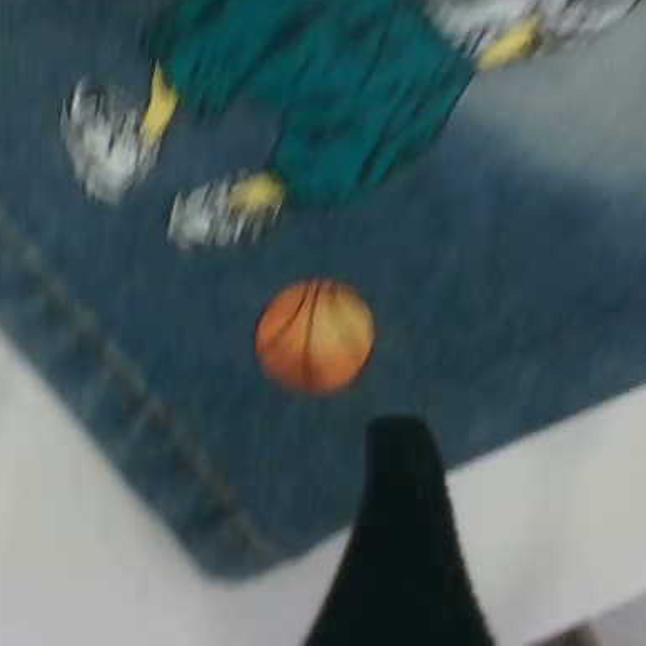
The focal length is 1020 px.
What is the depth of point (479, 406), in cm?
24.2
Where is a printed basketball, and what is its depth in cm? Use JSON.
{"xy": [316, 329], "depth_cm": 23.9}
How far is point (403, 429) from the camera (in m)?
0.122
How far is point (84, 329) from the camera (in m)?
0.241
